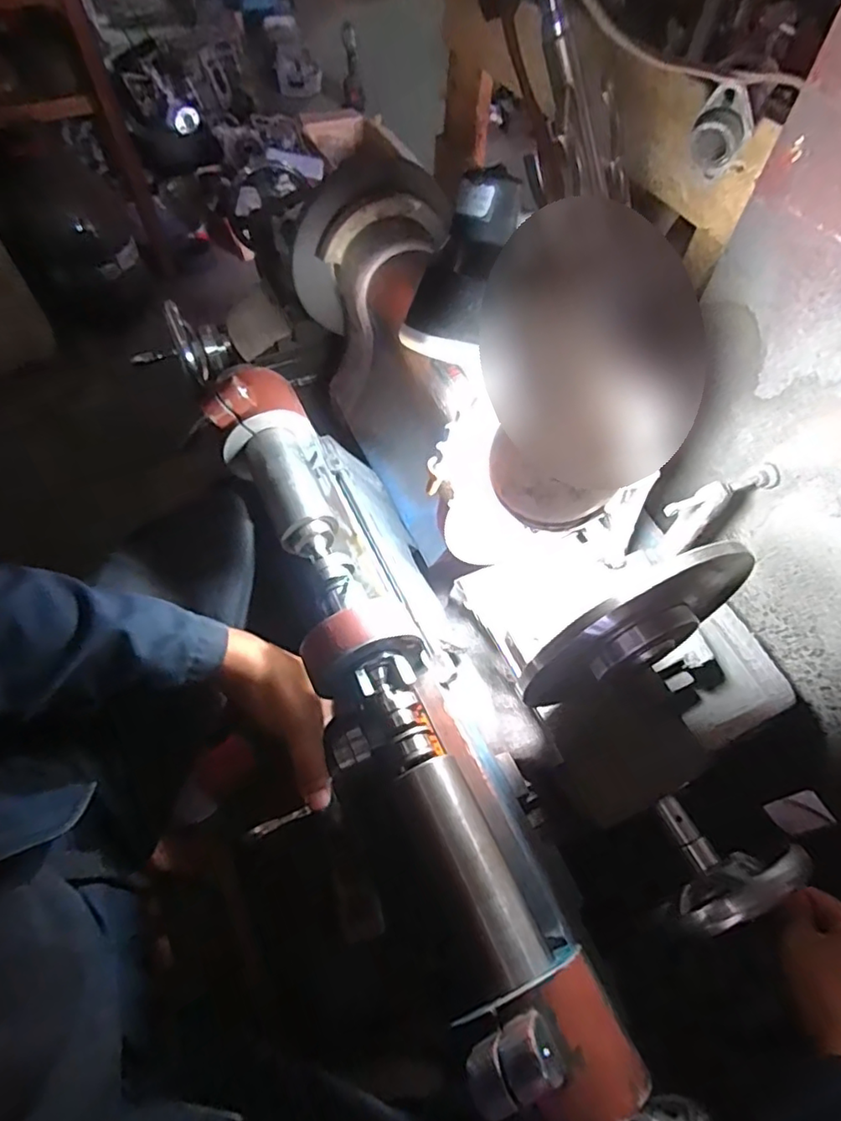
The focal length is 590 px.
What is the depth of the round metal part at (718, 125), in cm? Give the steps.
Opposite edges: (746, 87), (698, 170)
Actual size ≈ 7.8 cm
Apparent size = √((746 − 698)² + (170 − 87)²) = 96 px
Distance from the camera = focal length × actual size / apparent size = 590 × 7.8 / 96 = 47.9 cm
